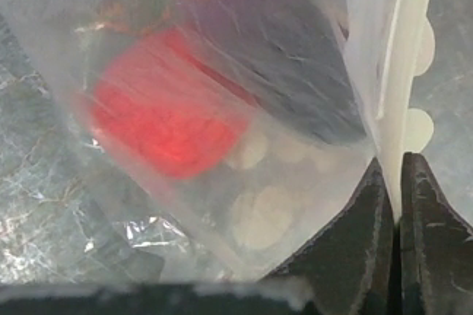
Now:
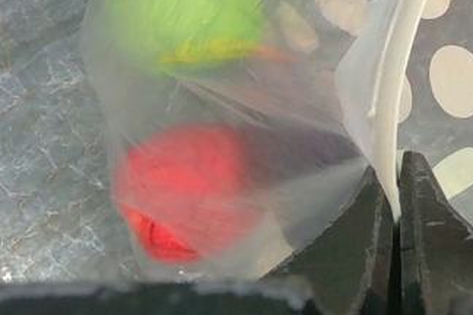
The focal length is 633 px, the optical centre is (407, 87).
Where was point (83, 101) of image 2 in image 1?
[16, 106]
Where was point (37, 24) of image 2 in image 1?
out of view
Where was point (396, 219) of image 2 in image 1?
on the gripper
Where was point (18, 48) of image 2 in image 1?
out of view
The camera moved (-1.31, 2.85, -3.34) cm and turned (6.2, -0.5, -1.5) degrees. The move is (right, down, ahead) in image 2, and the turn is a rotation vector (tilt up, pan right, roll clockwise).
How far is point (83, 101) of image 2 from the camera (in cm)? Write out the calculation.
Same point in image 1: (16, 106)
Lens distortion: small
Corrected for the turn = (16, 106) rotated by (-6.2, 0.5, 1.5) degrees = (19, 165)
Shift in x = 19 - 83 = -64 px
Pixels from centre = 19 - 407 = -388 px
Depth = (focal length · move right - pixels from centre · move ahead) / shift = (633 · (-1.31) - (-388) · (-3.34)) / (-64) = (-829.23 - 1295.92) / (-64) = -2125.15 / (-64) = 33.2 cm
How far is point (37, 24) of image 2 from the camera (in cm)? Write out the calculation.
Same point in image 1: out of view, so can't triangulate
Depth ≈ 32.1 cm
